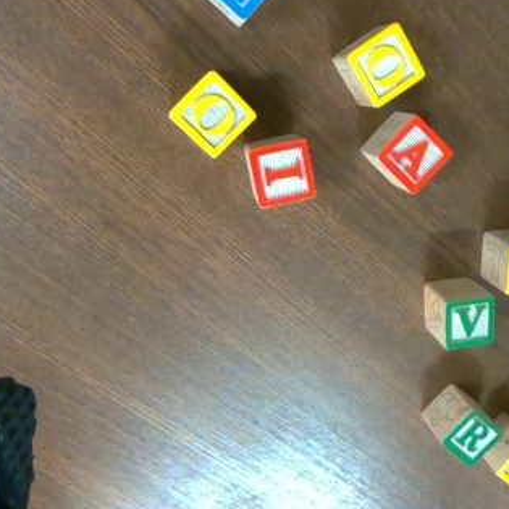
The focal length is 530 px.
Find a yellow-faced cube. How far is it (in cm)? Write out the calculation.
Pixel: (214, 115)
Edges: (189, 91), (235, 137)
Span in the image = sqrt((235 - 189)**2 + (137 - 91)**2) = 65 px
Real span ~ 3.0 cm
Depth = focal length * real span / span in the image = 530 * 3.0 / 65 = 24.5 cm
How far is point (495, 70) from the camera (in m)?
0.297
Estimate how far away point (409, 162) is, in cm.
27.0
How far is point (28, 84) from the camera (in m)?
0.260
